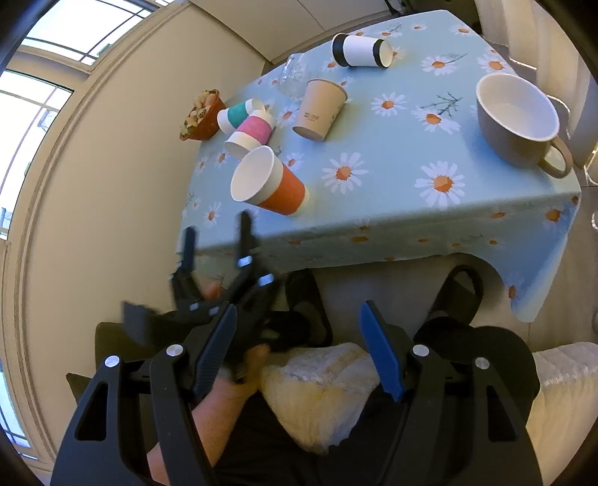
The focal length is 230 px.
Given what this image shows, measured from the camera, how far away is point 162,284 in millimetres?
741

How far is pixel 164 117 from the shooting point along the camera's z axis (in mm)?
752

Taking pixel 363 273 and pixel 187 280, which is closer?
pixel 187 280

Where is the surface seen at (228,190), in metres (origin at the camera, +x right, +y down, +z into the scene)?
(-0.141, -0.120, 0.450)

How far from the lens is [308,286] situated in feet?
2.366

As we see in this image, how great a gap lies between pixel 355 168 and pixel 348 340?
20.92 inches

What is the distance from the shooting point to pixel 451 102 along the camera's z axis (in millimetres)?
208

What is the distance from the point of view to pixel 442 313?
0.426 metres

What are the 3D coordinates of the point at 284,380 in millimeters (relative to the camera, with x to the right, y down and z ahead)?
(-21, 233, 359)

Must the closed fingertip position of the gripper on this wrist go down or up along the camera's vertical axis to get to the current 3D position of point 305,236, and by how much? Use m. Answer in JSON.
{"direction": "up", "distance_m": 0.054}

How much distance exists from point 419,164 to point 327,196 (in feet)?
0.422

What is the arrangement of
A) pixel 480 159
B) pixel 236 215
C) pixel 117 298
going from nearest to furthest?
pixel 480 159 < pixel 236 215 < pixel 117 298

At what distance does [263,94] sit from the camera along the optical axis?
481 mm

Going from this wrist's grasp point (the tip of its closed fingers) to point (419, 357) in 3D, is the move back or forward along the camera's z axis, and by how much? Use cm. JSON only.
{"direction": "back", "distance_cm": 6.1}

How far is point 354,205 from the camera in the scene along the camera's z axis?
10.71 inches

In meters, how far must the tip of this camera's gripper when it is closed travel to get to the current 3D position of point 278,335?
0.171

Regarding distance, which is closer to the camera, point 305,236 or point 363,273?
point 305,236

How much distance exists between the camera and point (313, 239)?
339mm

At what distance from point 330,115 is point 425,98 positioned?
0.475 ft

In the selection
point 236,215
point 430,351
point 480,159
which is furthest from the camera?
point 236,215

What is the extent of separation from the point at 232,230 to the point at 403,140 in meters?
0.317

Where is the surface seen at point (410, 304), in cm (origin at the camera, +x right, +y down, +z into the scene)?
(31.3, 15.4, 56.3)

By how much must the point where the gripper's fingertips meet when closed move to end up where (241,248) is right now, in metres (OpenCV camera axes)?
(-0.049, -0.036, 0.064)

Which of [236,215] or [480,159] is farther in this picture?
[236,215]

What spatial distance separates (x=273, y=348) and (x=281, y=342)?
0.73 inches

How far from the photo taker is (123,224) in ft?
2.064

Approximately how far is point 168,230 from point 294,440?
2.620ft
